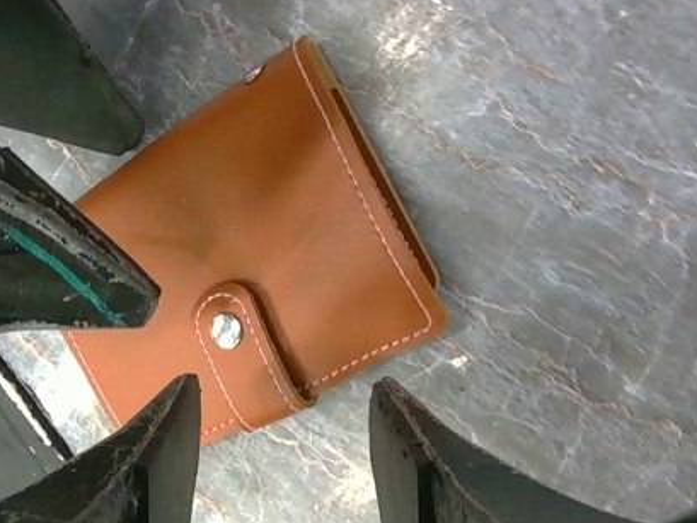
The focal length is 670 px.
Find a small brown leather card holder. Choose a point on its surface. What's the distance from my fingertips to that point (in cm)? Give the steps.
Where the fingertips would meet: at (282, 391), depth ~ 14.9 cm
Small brown leather card holder: at (263, 215), depth ~ 17.1 cm
Ahead = object depth - fingertip depth = 17.1 - 14.9 = 2.2 cm
Right of the fingertips ~ -0.5 cm
Down from the fingertips ~ -4.2 cm
Total distance = sqrt(ahead**2 + right**2 + down**2) = sqrt(2.2**2 + (-0.5)**2 + (-4.2)**2) = 4.8 cm
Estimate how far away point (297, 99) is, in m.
0.161
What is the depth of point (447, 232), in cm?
16.9
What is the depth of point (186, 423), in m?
0.123
